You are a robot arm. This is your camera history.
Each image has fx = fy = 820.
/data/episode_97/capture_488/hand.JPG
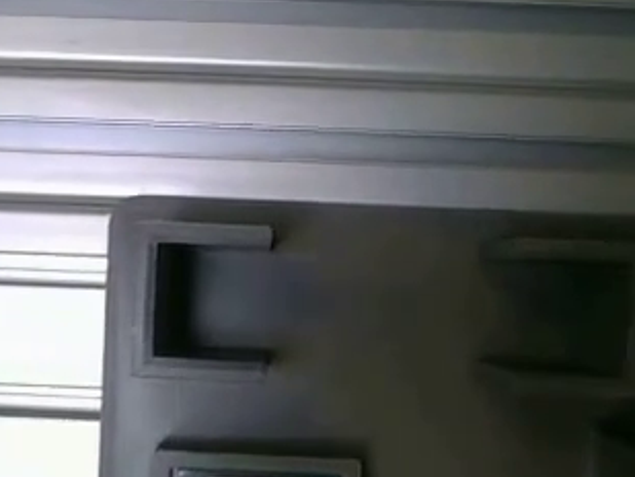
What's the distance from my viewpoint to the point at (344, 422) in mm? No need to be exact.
About 233 mm
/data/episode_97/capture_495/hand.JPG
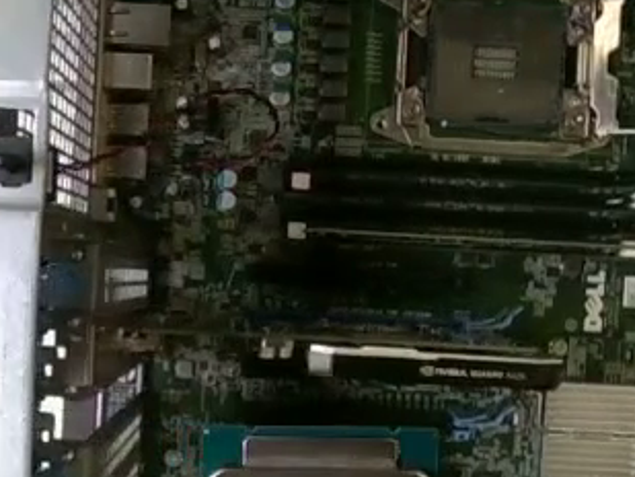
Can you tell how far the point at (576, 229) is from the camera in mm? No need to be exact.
About 360 mm
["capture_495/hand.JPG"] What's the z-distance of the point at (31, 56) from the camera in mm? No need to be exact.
About 204 mm
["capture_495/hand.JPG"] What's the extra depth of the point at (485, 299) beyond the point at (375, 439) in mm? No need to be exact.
About 198 mm
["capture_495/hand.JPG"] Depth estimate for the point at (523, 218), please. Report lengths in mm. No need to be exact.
About 360 mm
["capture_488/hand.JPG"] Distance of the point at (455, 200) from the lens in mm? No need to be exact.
About 243 mm
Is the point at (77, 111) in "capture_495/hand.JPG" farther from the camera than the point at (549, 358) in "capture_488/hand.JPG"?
Yes
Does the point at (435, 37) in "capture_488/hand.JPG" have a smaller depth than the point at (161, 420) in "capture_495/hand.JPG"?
Yes
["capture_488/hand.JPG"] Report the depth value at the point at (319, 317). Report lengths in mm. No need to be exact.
About 235 mm
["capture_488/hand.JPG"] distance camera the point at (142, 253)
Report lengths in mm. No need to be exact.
About 195 mm
